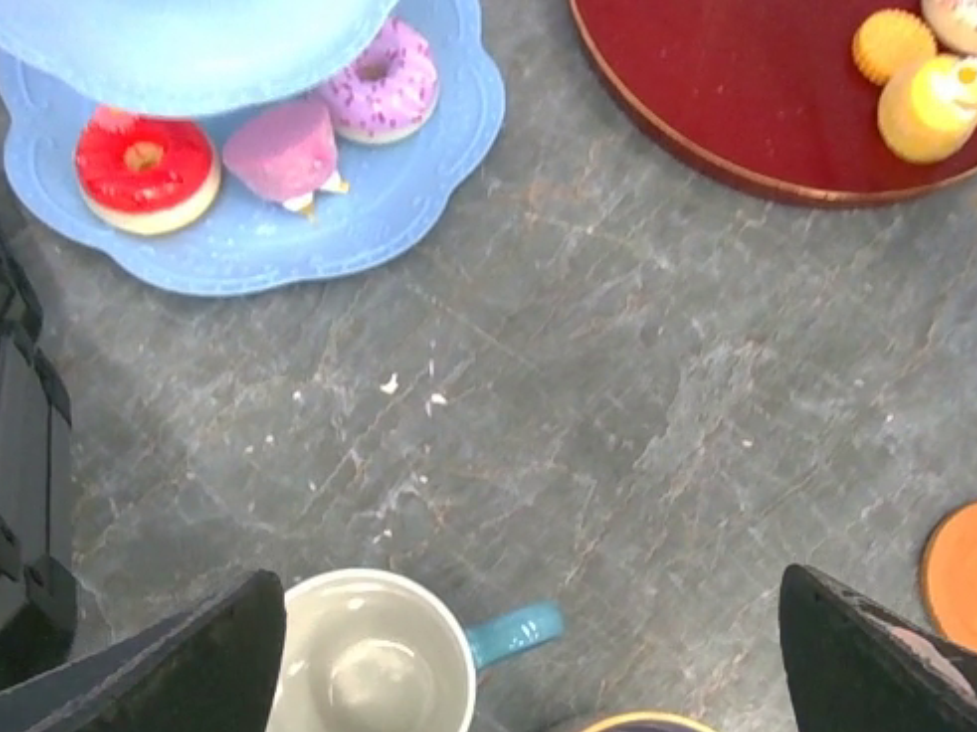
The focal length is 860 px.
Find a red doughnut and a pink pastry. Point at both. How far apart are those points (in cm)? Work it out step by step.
Red doughnut: at (148, 164), depth ~ 43.0 cm
Pink pastry: at (281, 148), depth ~ 41.6 cm
Gap across the image ~ 7.2 cm
Depth gap = 43.0 - 41.6 = 1.4 cm
Total distance = sqrt(gap across the image**2 + depth gap**2) = sqrt(7.2**2 + 1.4**2) = 7.3 cm
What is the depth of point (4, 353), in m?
0.333
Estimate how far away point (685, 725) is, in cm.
28.7
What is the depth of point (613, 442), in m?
0.436
